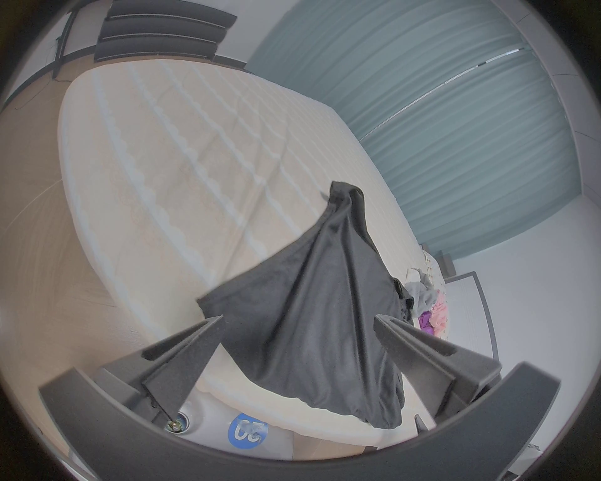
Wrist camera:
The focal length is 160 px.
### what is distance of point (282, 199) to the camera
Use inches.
About 10.4 in.

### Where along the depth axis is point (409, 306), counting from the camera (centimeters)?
About 48.0 cm.

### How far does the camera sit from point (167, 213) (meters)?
About 0.141 m.

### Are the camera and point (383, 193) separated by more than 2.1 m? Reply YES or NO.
NO.

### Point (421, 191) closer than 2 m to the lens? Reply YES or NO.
YES.

